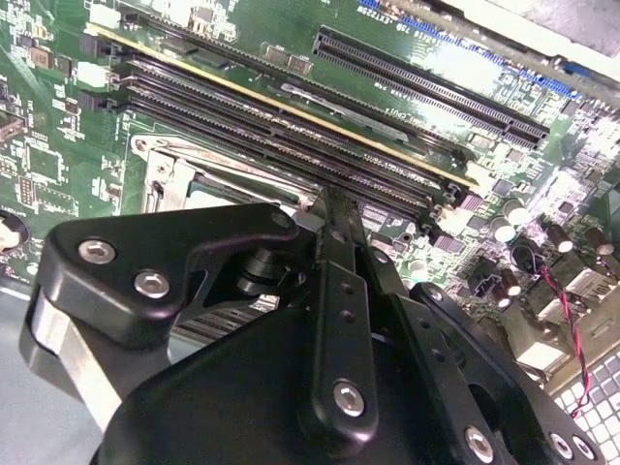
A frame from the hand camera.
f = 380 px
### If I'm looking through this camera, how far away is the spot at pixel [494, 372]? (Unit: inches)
The spot at pixel [494, 372] has a depth from the camera of 3.7 in.

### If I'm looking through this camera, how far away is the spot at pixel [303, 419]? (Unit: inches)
The spot at pixel [303, 419] has a depth from the camera of 2.4 in.

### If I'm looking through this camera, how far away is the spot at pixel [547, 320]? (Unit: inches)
The spot at pixel [547, 320] has a depth from the camera of 6.9 in.

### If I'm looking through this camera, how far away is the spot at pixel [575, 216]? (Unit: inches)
The spot at pixel [575, 216] has a depth from the camera of 6.5 in.

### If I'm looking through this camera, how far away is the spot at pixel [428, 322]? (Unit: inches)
The spot at pixel [428, 322] has a depth from the camera of 3.7 in.

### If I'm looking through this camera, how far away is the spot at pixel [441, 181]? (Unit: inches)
The spot at pixel [441, 181] has a depth from the camera of 6.2 in.

